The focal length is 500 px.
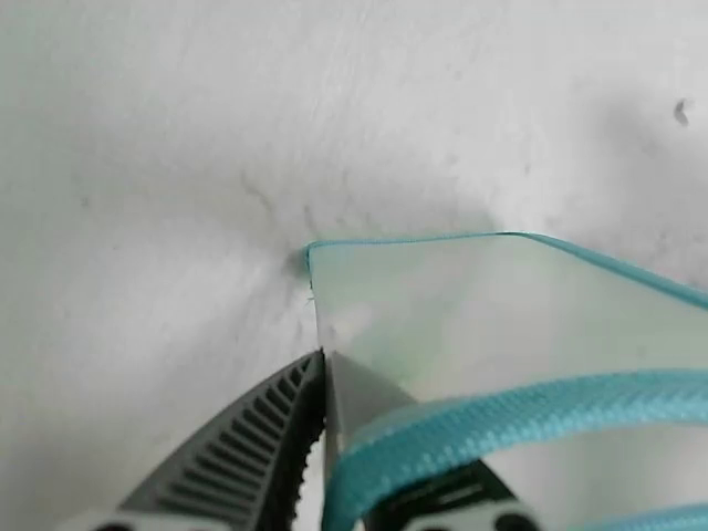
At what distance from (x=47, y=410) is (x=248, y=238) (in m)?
0.14

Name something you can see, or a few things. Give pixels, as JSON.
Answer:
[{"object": "blue zip band", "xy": [497, 420]}]

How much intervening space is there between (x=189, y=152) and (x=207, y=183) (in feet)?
0.07

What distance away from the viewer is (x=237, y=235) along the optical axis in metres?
0.28

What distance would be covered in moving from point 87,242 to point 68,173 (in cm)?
4.2

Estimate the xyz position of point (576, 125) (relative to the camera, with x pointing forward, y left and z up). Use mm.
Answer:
(283, -126, 81)

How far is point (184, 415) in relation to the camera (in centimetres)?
26.9

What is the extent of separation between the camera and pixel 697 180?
0.919ft

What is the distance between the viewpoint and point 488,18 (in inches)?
11.41

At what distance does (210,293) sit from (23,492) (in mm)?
144

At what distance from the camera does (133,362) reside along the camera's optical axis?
0.27m

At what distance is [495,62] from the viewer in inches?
11.30

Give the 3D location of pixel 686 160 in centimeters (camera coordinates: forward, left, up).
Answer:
(28.1, -18.7, 6.0)

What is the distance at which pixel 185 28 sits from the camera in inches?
11.44

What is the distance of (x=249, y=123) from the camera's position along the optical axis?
28.4 centimetres
